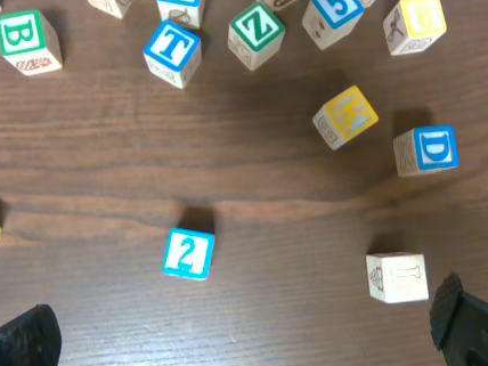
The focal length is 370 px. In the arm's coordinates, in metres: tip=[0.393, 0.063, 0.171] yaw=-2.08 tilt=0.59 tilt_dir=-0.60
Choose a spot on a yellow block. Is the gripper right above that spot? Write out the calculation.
Yellow block: at (425, 23)
Where the gripper would land: (224, 280)
Error right in the picture ≈ 0.147 m
Error up in the picture ≈ 0.188 m
Picture right, in the arm's axes = (cos(yaw), sin(yaw)) = (cos(-2.08), sin(-2.08)) = (-0.487, -0.873)
Picture up, in the arm's axes = (-sin(yaw), cos(yaw)) = (0.873, -0.487)
Move = error right × picture right + error up × picture up = 0.147 × (-0.487, -0.873) + 0.188 × (0.873, -0.487) = (0.093, -0.220) m
New position = tip + move = (0.393, 0.063) + (0.093, -0.220) = (0.486, -0.157) m
Distance to move = √(0.093² + (-0.220)²) = 0.239 m
Lined up (within 0.02 m)? 0.239 ≥ 0.02, so no
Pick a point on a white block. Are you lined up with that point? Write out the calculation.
White block: at (397, 269)
Where the gripper would land: (224, 280)
Error right in the picture ≈ 0.116 m
Error up in the picture ≈ 0.009 m
Picture right, in the arm's axes = (cos(yaw), sin(yaw)) = (cos(-2.08), sin(-2.08)) = (-0.487, -0.873)
Picture up, in the arm's axes = (-sin(yaw), cos(yaw)) = (0.873, -0.487)
Move = error right × picture right + error up × picture up = 0.116 × (-0.487, -0.873) + 0.009 × (0.873, -0.487) = (-0.049, -0.106) m
New position = tip + move = (0.393, 0.063) + (-0.049, -0.106) = (0.344, -0.043) m
Distance to move = √((-0.049)² + (-0.106)²) = 0.117 m
Lined up (within 0.02 m)? 0.117 ≥ 0.02, so no
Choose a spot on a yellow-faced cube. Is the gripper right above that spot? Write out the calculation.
Yellow-faced cube: at (347, 116)
Where the gripper would land: (224, 280)
Error right in the picture ≈ 0.085 m
Error up in the picture ≈ 0.115 m
Picture right, in the arm's axes = (cos(yaw), sin(yaw)) = (cos(-2.08), sin(-2.08)) = (-0.487, -0.873)
Picture up, in the arm's axes = (-sin(yaw), cos(yaw)) = (0.873, -0.487)
Move = error right × picture right + error up × picture up = 0.085 × (-0.487, -0.873) + 0.115 × (0.873, -0.487) = (0.059, -0.130) m
New position = tip + move = (0.393, 0.063) + (0.059, -0.130) = (0.452, -0.067) m
Distance to move = √(0.059² + (-0.130)²) = 0.143 m
Lined up (within 0.02 m)? 0.143 ≥ 0.02, so no
